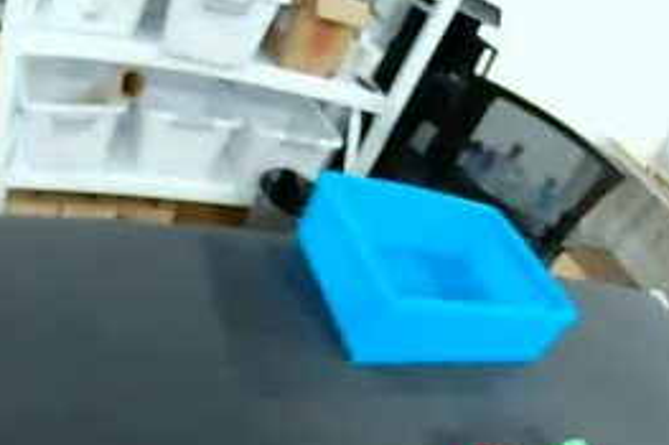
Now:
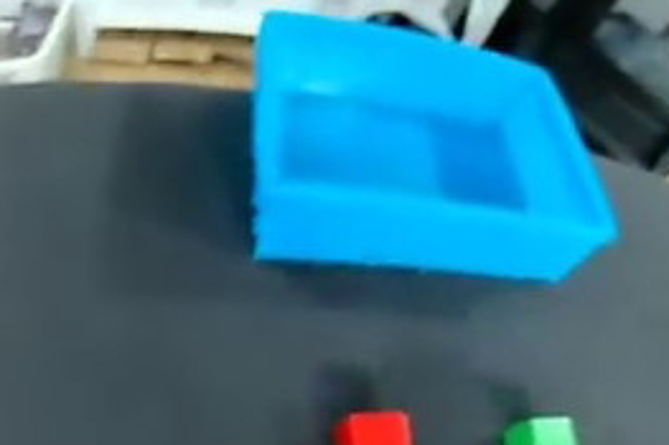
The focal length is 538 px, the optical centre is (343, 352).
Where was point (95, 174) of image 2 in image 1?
[204, 298]
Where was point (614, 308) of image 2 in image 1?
[570, 370]
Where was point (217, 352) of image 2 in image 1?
[354, 427]
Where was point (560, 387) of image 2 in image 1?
[560, 425]
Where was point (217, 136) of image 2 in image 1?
[283, 270]
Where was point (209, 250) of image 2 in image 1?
[318, 356]
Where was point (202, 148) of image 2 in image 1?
[277, 280]
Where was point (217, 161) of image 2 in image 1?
[293, 290]
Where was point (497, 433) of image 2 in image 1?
out of view
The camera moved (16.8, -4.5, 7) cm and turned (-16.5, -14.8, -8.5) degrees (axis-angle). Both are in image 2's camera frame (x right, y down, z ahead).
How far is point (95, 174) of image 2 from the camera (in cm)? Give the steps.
In image 1: (204, 298)
Lens distortion: too large to triangulate
Depth by eye ≈ 30.0 cm
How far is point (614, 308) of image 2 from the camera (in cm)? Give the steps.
In image 1: (570, 370)
Lens distortion: too large to triangulate
Depth by eye ≈ 38.6 cm
